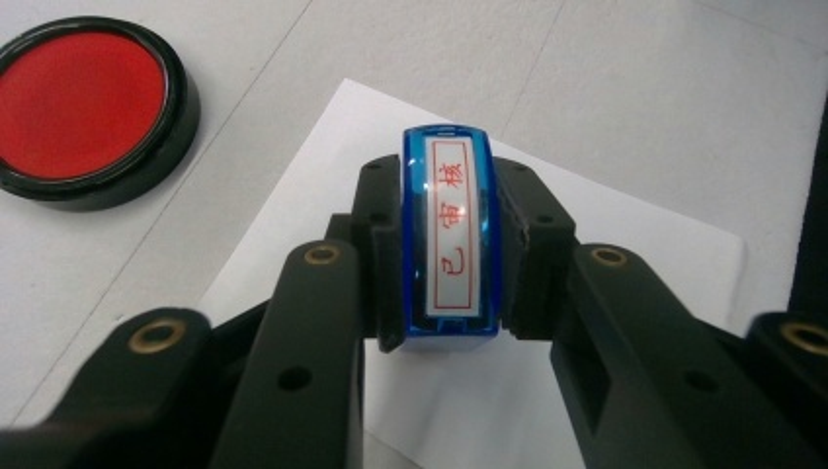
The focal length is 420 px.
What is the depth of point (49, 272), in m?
0.128
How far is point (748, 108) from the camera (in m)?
0.158
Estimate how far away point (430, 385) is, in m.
0.122
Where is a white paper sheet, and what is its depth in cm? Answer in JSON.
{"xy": [463, 407], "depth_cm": 12.0}
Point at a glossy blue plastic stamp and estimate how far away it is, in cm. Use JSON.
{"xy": [450, 188], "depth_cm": 9.5}
